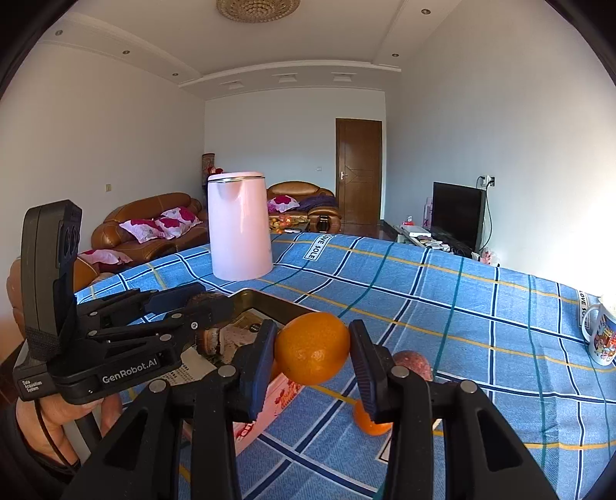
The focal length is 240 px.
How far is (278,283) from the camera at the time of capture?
1.479 ft

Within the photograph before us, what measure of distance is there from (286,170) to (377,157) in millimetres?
1740

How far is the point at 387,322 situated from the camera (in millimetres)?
327

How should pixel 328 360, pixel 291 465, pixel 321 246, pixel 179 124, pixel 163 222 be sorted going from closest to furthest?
pixel 328 360
pixel 291 465
pixel 321 246
pixel 163 222
pixel 179 124

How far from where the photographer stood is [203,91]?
3178 mm

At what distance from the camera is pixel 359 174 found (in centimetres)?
418.6

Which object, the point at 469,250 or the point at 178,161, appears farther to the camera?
the point at 178,161

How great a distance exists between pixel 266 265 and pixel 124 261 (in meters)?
1.380

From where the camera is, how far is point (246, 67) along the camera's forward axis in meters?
2.669

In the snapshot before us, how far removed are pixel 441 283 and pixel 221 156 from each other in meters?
4.645

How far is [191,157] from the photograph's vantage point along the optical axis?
11.781ft

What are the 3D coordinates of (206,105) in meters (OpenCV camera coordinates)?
(-2.101, -3.187, 3.605)

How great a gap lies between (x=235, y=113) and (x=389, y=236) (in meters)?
3.667

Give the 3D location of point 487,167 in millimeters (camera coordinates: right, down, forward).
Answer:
(1301, -716, 1274)

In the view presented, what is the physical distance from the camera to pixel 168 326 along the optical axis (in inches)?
4.70

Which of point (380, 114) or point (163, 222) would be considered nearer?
point (163, 222)

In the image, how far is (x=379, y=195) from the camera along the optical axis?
14.204ft

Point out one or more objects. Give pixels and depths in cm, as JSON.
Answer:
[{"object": "large orange", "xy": [312, 348], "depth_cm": 10.0}]
